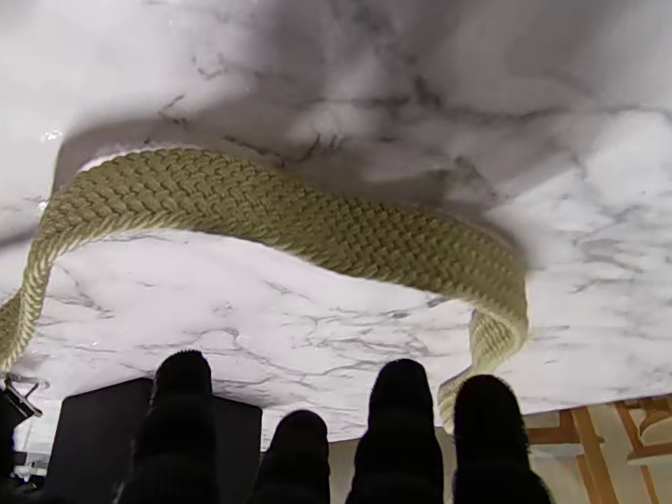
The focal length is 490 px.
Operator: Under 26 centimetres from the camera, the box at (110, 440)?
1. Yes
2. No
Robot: 2. No
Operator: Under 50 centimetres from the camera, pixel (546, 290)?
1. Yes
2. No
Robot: 1. Yes
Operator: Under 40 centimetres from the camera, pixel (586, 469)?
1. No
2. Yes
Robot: 1. No
